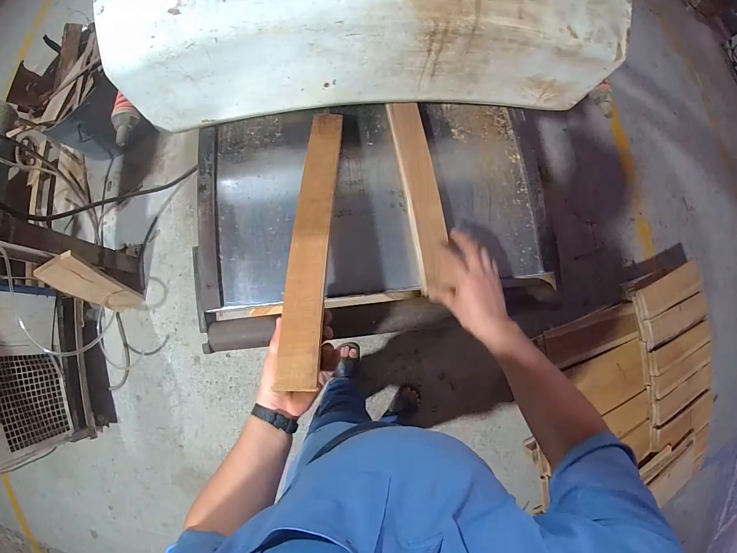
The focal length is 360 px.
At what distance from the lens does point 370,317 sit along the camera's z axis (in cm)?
64.0

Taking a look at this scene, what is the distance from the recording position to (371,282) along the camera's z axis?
632mm

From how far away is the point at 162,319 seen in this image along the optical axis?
1.41 metres

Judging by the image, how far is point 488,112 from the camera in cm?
70.0

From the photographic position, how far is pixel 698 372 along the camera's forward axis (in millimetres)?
1123

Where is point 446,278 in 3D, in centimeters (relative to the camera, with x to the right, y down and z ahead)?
(12.4, 0.2, 56.3)

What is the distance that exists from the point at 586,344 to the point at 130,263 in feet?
6.34

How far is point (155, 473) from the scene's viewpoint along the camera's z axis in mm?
1376

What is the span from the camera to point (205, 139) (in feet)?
2.06

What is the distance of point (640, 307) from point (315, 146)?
1425 mm

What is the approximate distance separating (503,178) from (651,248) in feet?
5.52

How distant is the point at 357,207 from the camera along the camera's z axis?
2.117ft

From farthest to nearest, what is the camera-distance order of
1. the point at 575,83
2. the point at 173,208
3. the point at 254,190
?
the point at 173,208 > the point at 254,190 > the point at 575,83

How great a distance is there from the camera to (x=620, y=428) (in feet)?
3.76

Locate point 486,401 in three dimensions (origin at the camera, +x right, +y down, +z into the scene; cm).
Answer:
(51.8, 53.9, 144.4)

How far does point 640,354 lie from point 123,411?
2403mm

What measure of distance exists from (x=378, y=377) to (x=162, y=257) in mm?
1110

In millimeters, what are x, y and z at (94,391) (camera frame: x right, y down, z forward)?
(-1266, 499, 1242)

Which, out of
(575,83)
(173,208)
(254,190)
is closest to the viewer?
(575,83)

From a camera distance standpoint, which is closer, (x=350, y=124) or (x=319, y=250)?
(x=319, y=250)

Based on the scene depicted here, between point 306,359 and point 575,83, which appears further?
point 575,83

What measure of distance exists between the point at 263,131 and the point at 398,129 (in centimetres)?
26.2

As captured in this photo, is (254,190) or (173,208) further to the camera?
(173,208)
